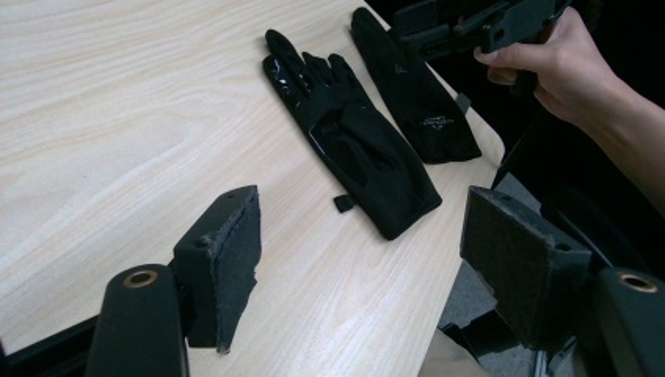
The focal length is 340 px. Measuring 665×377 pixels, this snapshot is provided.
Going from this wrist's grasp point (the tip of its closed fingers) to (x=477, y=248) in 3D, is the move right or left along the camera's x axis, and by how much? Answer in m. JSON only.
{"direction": "right", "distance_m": 0.030}

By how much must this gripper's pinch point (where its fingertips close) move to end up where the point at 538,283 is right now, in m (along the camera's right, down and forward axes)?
(0.033, 0.012, -0.044)

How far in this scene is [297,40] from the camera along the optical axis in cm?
34.4

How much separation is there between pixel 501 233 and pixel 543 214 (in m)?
0.343

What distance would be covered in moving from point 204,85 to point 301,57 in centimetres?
9.9

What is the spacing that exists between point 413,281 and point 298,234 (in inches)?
3.99

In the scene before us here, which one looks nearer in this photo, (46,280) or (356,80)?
(46,280)

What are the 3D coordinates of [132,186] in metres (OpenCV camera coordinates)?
(-0.121, -0.001, 0.204)

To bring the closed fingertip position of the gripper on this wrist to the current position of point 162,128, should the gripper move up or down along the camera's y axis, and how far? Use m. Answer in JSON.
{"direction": "up", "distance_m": 0.048}

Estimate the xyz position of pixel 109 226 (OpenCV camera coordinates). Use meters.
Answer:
(-0.124, 0.021, 0.188)

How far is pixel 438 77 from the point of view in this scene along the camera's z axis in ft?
1.448

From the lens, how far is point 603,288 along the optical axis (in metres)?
0.061

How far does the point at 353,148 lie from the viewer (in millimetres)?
294

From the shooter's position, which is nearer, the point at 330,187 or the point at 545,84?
the point at 330,187

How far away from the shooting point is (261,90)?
28.9cm

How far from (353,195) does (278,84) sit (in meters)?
0.115

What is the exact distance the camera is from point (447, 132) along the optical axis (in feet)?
1.206

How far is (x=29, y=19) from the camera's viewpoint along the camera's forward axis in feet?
0.726

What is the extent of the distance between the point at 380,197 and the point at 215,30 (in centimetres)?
20.3

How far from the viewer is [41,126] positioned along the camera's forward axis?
19.5 cm

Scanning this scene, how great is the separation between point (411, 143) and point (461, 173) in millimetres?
69

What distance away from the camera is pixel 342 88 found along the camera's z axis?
0.321 m

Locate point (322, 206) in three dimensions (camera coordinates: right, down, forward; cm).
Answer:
(-0.8, 1.4, 26.3)

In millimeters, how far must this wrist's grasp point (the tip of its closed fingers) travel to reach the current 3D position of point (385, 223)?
159

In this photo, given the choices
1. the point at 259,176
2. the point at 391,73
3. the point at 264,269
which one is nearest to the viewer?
the point at 264,269

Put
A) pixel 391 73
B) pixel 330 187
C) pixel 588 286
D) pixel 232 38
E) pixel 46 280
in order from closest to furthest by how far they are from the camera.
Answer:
pixel 588 286 → pixel 46 280 → pixel 330 187 → pixel 232 38 → pixel 391 73
